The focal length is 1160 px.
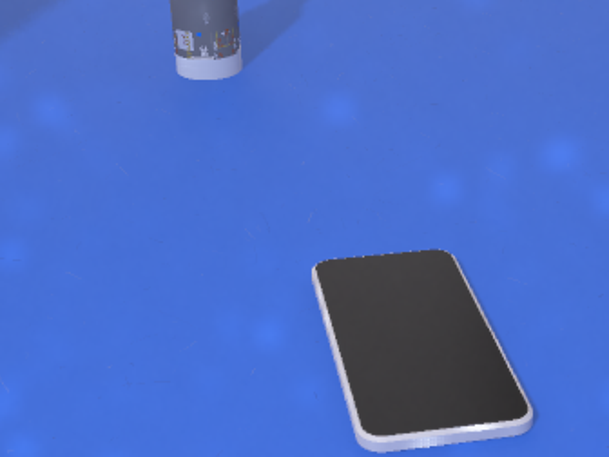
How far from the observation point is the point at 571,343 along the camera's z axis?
0.53 m

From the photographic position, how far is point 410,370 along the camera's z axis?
1.640 ft

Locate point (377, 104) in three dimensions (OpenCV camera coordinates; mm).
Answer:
(51, -85, 805)

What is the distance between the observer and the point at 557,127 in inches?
29.82

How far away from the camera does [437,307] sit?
0.55 metres

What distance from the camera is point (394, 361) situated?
50.7 cm

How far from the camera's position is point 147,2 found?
1.03m

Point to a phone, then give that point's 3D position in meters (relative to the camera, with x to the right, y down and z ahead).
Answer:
[415, 352], at (0.050, 0.055, 0.512)

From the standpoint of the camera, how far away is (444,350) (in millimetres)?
513

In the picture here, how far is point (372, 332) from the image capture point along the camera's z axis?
1.734 ft
